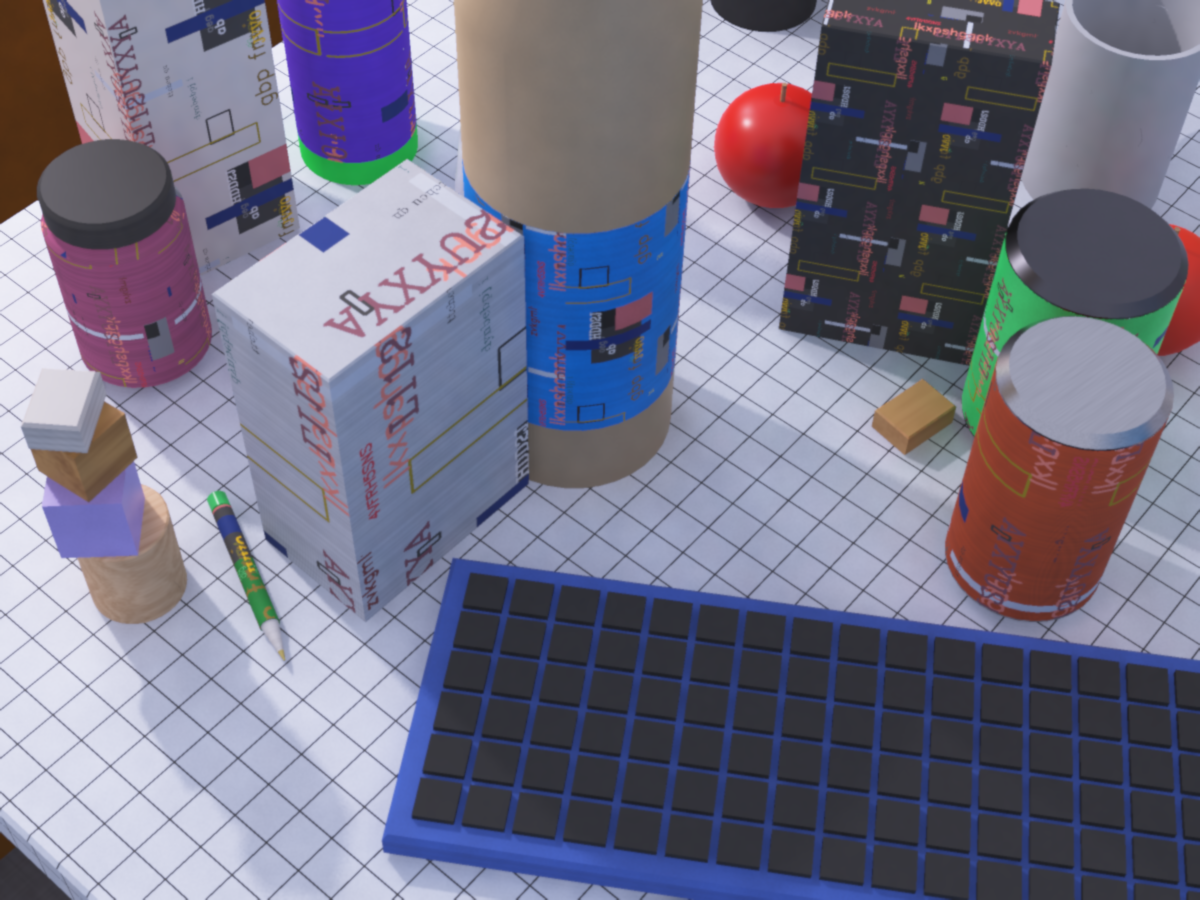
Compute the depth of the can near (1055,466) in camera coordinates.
It's roughly 659 millimeters from the lens.
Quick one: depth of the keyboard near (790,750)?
Depth: 682 millimeters.
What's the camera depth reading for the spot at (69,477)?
Depth: 666 millimeters.
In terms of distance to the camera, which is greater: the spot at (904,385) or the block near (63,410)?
The spot at (904,385) is further away.
